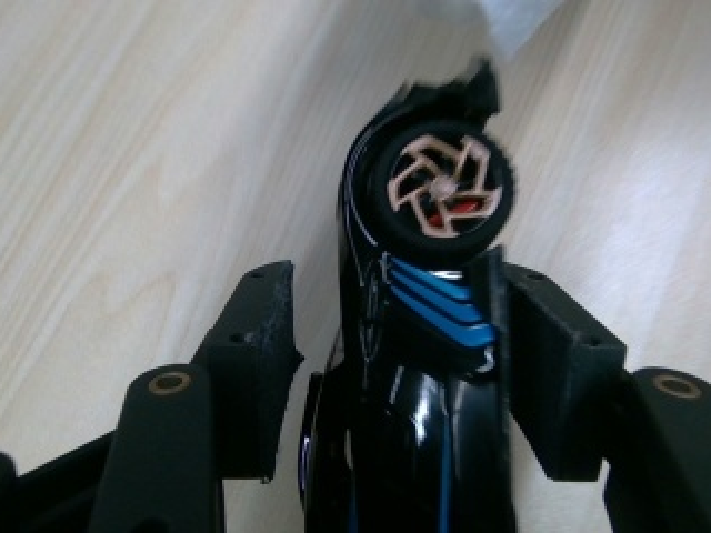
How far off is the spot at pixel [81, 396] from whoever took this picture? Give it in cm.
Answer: 14.2
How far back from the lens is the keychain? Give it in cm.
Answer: no keychain visible
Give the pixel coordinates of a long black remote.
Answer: no long black remote visible
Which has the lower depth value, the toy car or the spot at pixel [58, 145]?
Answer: toy car
